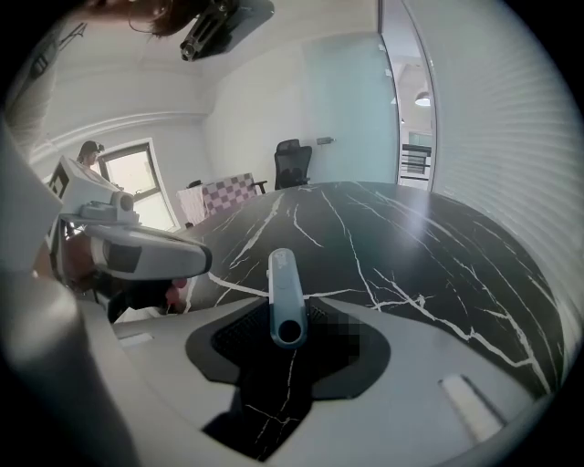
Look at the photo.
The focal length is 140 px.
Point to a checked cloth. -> <219, 193>
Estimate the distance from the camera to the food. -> I can't tell, because I don't see any food.
